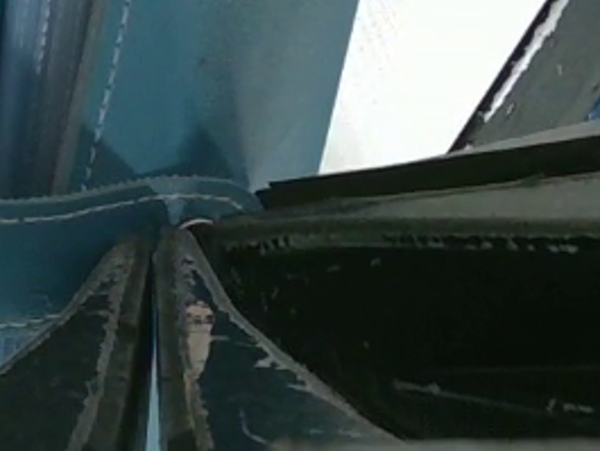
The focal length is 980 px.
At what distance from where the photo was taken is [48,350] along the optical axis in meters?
0.094

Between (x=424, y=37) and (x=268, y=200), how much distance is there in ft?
0.281

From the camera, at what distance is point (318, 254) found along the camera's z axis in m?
0.135

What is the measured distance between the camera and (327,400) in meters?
0.087

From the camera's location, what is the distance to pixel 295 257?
0.448 feet

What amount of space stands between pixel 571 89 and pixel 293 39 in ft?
0.547

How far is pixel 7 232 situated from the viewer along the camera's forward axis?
0.131m

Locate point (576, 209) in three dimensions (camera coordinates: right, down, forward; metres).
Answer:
(0.032, -0.002, 0.121)

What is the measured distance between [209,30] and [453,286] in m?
0.052

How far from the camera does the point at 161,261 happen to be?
126 millimetres

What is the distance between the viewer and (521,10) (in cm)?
26.4

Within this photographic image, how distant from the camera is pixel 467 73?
0.254m

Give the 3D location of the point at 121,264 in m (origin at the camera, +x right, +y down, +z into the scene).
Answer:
(-0.023, 0.005, 0.122)

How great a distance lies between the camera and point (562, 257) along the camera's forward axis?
0.120 m

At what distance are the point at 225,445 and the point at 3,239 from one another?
69 mm

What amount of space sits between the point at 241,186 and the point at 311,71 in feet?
0.088

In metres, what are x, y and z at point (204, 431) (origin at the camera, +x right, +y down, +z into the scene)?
(-0.007, 0.015, 0.076)
